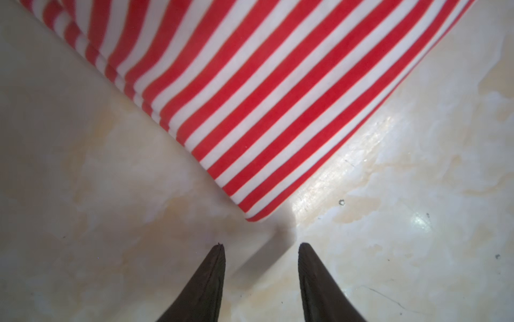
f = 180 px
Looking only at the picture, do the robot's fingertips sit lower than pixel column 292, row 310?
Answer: No.
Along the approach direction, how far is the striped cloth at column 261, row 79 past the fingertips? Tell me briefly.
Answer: Approximately 22 mm.
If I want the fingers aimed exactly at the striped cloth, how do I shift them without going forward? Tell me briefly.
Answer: 1 mm to the right and 81 mm up.
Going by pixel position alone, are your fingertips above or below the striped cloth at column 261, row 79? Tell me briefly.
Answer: The fingertips appear below the striped cloth at column 261, row 79 in the photo.
